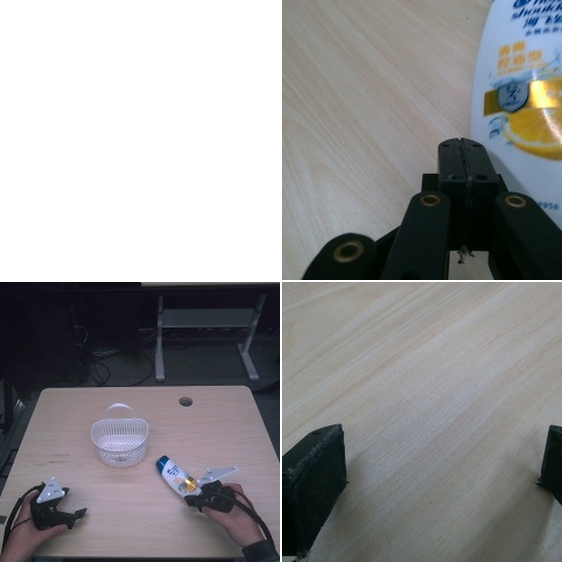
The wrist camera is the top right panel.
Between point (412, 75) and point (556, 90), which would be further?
point (412, 75)

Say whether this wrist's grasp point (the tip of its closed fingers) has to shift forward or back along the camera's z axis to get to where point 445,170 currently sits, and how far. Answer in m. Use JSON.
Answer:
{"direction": "back", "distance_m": 0.030}

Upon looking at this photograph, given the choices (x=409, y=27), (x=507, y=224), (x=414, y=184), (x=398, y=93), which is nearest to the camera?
(x=507, y=224)

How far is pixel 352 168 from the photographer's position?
5.86 inches

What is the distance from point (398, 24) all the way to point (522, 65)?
0.113 metres

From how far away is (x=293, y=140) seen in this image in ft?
0.544

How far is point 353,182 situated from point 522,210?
103 millimetres

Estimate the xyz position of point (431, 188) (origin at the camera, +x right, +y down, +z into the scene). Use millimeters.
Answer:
(4, 17, 87)

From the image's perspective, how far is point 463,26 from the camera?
0.176 metres

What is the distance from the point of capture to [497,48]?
0.411ft

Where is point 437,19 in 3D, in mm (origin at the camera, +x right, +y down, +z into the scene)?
(12, -88, 184)

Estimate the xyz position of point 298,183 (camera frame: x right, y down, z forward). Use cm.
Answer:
(-7.2, 2.6, 15.2)

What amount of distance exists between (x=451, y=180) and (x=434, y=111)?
8.2cm

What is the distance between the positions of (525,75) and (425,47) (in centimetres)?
8.5

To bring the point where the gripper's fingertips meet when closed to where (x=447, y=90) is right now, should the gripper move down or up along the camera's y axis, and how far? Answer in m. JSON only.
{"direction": "up", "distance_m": 0.039}

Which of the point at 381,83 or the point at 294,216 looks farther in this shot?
the point at 381,83

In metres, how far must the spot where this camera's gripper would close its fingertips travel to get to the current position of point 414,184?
0.035

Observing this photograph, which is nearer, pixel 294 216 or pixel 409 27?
pixel 294 216

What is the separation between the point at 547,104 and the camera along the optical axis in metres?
0.102

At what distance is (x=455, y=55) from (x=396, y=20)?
59mm

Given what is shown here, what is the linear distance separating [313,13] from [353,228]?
0.182 meters

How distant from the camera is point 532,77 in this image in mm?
109

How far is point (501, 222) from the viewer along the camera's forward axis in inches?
2.55

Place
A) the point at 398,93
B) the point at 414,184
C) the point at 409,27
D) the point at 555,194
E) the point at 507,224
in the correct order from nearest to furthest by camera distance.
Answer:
1. the point at 507,224
2. the point at 555,194
3. the point at 414,184
4. the point at 398,93
5. the point at 409,27

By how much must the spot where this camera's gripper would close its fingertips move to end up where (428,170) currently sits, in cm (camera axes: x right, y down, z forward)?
(-1.0, 0.8, 2.7)

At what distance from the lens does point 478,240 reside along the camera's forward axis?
78 millimetres

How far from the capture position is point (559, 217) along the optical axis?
0.093 meters
